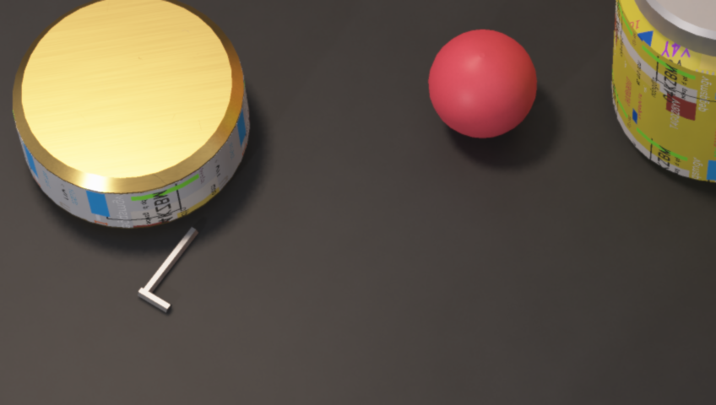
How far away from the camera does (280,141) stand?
1.132 metres

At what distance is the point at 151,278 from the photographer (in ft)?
3.617

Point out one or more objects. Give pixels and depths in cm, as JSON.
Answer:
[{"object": "hex key", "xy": [164, 270], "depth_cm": 110.4}, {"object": "ball", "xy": [482, 83], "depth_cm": 109.6}]

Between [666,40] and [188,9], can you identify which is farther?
[188,9]

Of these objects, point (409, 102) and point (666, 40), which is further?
point (409, 102)

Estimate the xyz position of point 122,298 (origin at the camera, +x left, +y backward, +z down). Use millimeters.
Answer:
(86, -1103, 35)

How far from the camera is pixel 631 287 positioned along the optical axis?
1.095m

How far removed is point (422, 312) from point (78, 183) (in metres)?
0.132

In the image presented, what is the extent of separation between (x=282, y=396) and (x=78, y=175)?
109mm

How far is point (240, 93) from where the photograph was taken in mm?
1105

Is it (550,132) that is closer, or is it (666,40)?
(666,40)

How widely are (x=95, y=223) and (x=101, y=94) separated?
48 millimetres

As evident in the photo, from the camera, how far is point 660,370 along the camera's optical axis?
1079mm

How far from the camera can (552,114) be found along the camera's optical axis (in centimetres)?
113.2

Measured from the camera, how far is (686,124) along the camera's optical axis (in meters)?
1.077

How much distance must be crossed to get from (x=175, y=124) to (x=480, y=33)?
11.7 centimetres

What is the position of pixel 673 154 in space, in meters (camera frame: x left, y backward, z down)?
(-0.114, -1.100, -0.017)

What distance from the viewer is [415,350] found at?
1.087 meters
